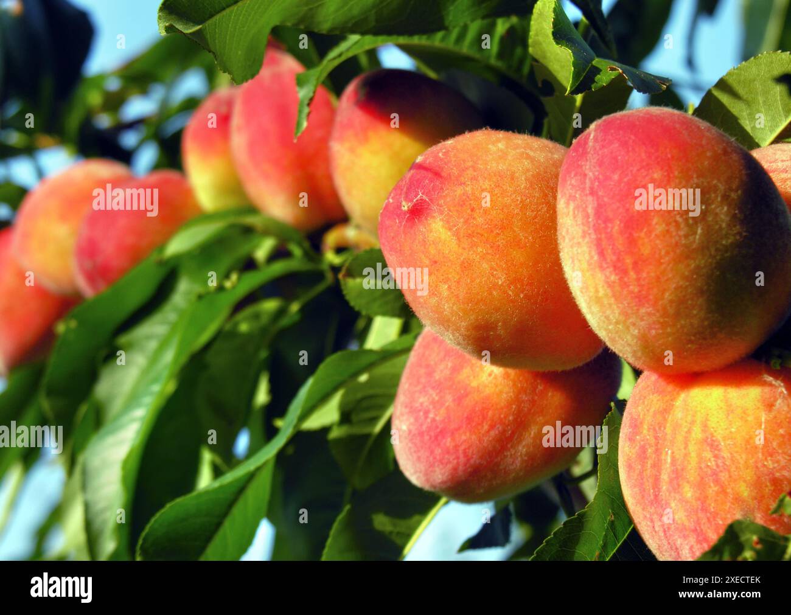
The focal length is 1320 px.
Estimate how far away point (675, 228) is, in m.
0.326
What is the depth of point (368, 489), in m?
0.485
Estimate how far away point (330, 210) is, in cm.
53.8
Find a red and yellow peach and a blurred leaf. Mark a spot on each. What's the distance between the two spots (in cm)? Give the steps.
Red and yellow peach: pixel (488, 250), depth ≈ 35.4 cm
Blurred leaf: pixel (156, 391), depth ≈ 50.6 cm
Offset in the image plane ≈ 12.6 cm
Depth offset = 50.6 - 35.4 = 15.2 cm
Straight-line distance = √(offset in the image plane² + depth offset²) = √(12.6² + 15.2²) = 19.7 cm
